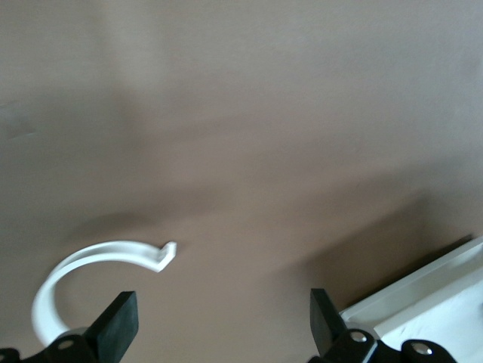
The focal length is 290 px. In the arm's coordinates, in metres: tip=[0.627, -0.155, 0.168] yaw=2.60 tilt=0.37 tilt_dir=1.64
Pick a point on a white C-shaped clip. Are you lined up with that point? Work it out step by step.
White C-shaped clip: at (145, 255)
Where the gripper would land: (199, 183)
Gap right in the image: about -0.066 m
Gap up in the image: about -0.074 m
Image right, in the arm's axes = (cos(yaw), sin(yaw)) = (cos(2.60), sin(2.60)) = (-0.857, 0.516)
Image up, in the arm's axes = (-sin(yaw), cos(yaw)) = (-0.516, -0.857)
Move = gap right * image right + gap up * image up = -0.066 * (-0.857, 0.516) + (-0.074) * (-0.516, -0.857) = (0.095, 0.029) m
New position = tip + move = (0.627, -0.155) + (0.095, 0.029) = (0.722, -0.126) m
Length of the move = sqrt(0.095^2 + 0.029^2) = 0.099 m
Lined up (within 0.02 m)? 0.099 >= 0.02, so no
